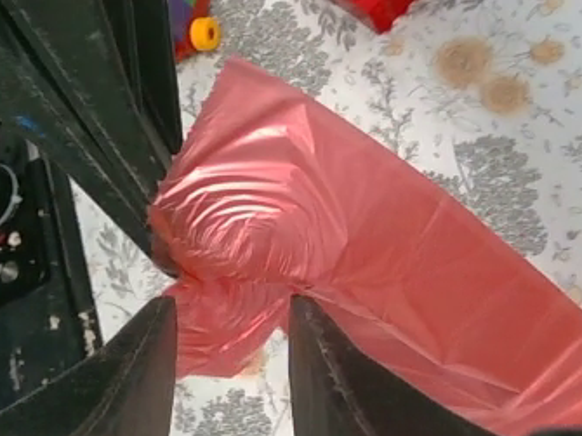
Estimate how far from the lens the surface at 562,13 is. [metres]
Estimated at 0.471 m.
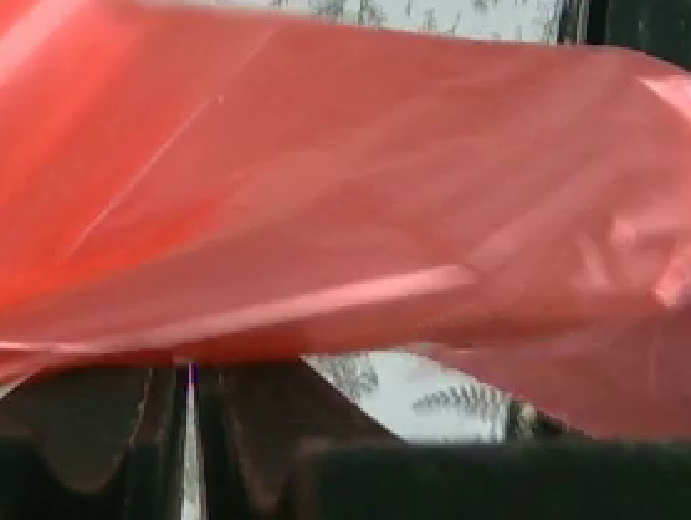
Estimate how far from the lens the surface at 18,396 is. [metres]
Estimated at 0.087 m.
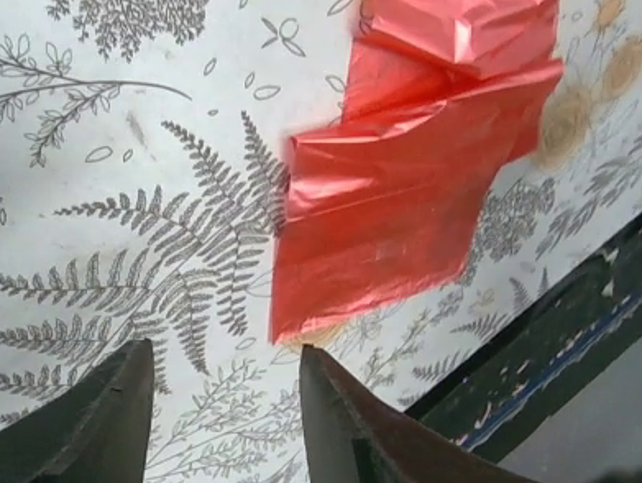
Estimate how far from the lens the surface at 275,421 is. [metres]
Estimated at 0.304 m.
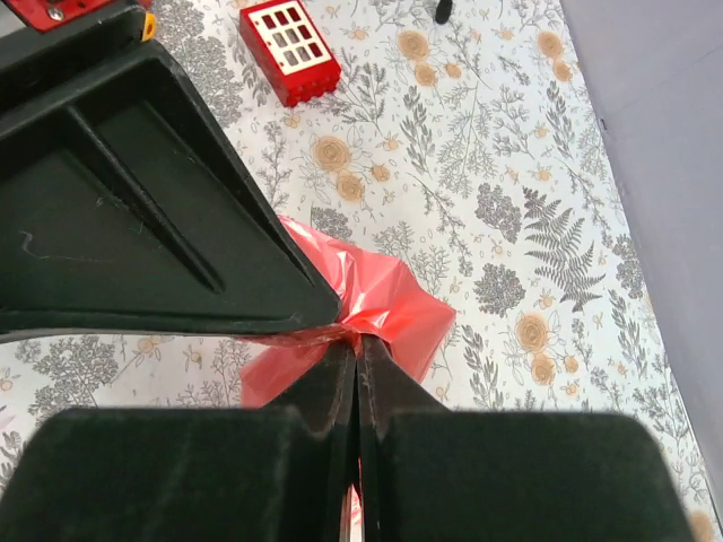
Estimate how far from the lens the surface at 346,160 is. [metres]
Estimated at 0.464 m.
